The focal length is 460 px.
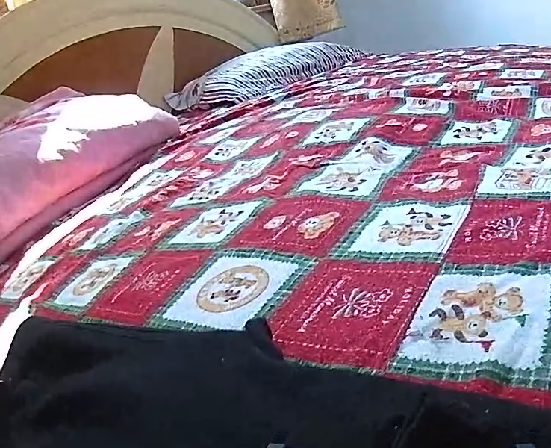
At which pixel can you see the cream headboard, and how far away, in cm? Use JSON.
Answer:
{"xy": [94, 21], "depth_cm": 121.2}

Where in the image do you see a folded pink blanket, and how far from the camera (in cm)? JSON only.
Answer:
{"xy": [33, 169], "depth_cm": 74.1}

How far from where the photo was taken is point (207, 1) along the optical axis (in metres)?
1.532

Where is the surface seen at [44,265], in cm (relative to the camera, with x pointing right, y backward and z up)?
(-31.4, -56.3, -3.6)

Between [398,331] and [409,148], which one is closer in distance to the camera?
[398,331]

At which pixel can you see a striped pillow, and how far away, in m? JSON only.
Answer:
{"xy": [273, 69], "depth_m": 1.344}

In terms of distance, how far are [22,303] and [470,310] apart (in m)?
0.477

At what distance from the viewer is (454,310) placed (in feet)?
0.733

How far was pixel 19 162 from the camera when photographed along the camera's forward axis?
28.84 inches

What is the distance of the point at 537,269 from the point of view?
22.9cm

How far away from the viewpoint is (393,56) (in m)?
1.405

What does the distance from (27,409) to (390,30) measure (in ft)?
7.909

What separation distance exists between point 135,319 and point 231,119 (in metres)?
0.742

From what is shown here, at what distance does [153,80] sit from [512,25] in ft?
5.365

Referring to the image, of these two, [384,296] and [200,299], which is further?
[200,299]

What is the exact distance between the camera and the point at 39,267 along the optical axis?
0.562 meters

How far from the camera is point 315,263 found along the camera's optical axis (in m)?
0.318

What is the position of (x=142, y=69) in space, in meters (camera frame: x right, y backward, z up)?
(-0.442, -1.374, 0.503)

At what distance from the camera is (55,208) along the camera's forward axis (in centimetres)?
77.8

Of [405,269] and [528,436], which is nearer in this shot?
[528,436]
